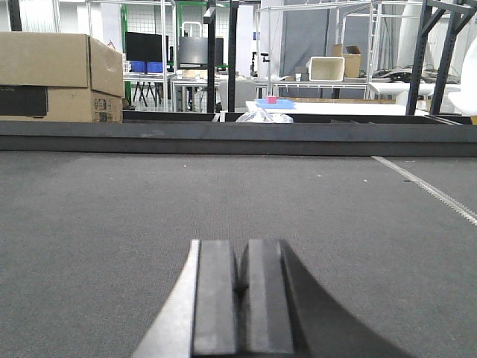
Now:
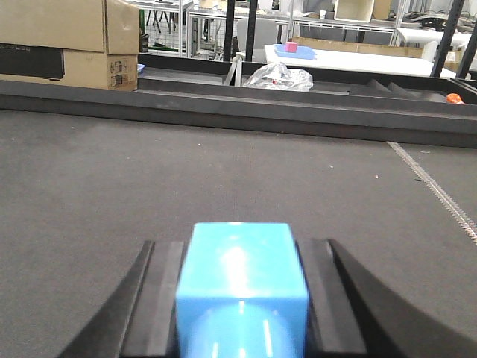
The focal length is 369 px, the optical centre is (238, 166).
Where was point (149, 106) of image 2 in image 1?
[133, 136]
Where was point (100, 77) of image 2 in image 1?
[84, 112]
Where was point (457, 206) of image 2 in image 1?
[450, 198]
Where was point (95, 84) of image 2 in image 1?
[78, 119]
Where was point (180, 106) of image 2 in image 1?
[164, 134]
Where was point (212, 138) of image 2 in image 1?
[198, 161]
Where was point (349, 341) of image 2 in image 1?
on the gripper
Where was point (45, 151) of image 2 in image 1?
[25, 178]
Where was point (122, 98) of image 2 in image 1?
[106, 130]
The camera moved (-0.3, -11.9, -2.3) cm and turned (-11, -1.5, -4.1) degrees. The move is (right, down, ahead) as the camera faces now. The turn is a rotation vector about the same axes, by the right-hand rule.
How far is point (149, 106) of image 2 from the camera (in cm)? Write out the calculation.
In image 1: (133, 136)
Lens distortion: small
With the camera's turn undone = (133, 136) rotated by (11, 1.5, 4.1) degrees = (145, 56)
Disparity in y = 56 − 106 = -50 px
Pixels from centre = 56 − 166 = -110 px
Depth = (focal length × move down − pixels from centre × move ahead) ÷ disparity = (369 × (-11.9) − (-110) × (-2.3)) ÷ (-50) = (-4391.1 − 253) ÷ (-50) = -4644.1 ÷ (-50) = 92.9 cm
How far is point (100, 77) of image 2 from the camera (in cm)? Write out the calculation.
In image 1: (84, 112)
Lens distortion: small
With the camera's turn undone = (84, 112) rotated by (11, 1.5, 4.1) degrees = (95, 26)
Disparity in y = 26 − 77 = -51 px
Pixels from centre = 26 − 166 = -140 px
Depth = (focal length × move down − pixels from centre × move ahead) ÷ disparity = (369 × (-11.9) − (-140) × (-2.3)) ÷ (-51) = (-4391.1 − 322) ÷ (-51) = -4713.1 ÷ (-51) = 92.4 cm
